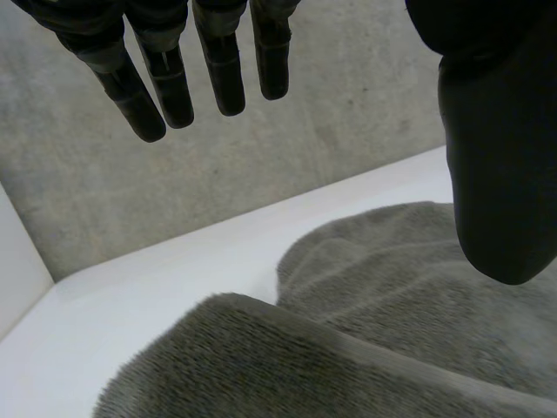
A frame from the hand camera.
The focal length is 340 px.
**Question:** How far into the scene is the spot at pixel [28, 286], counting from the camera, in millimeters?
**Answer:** Estimated at 558 millimeters.

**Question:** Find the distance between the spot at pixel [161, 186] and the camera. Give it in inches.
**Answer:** 25.9 inches from the camera.

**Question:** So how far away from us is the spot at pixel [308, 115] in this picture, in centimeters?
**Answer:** Approximately 69.2 centimeters.

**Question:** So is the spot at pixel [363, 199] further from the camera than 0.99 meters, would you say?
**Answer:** No

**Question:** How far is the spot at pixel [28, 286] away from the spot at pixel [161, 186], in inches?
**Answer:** Somewhere around 10.7 inches.

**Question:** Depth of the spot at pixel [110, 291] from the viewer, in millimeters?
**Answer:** It's roughly 514 millimeters from the lens.

